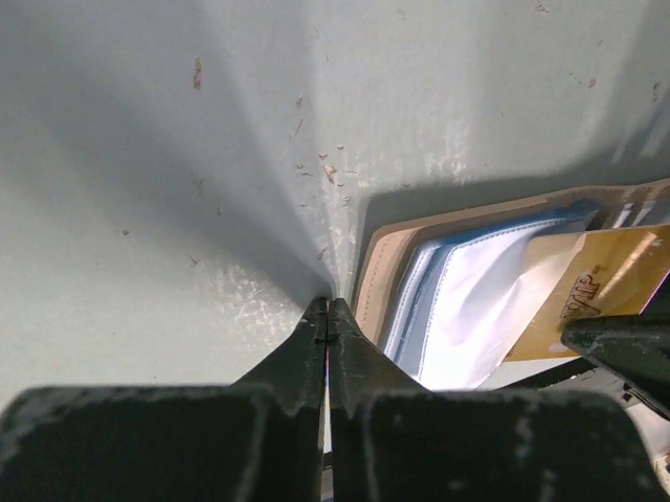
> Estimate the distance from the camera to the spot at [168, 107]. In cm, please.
8.8cm
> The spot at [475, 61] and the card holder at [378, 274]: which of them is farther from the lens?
The card holder at [378, 274]
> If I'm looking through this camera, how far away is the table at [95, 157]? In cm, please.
9.1cm
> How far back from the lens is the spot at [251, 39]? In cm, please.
8.5cm
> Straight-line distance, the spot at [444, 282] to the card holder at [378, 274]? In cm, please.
2.2cm
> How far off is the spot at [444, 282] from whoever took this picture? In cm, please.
14.4cm
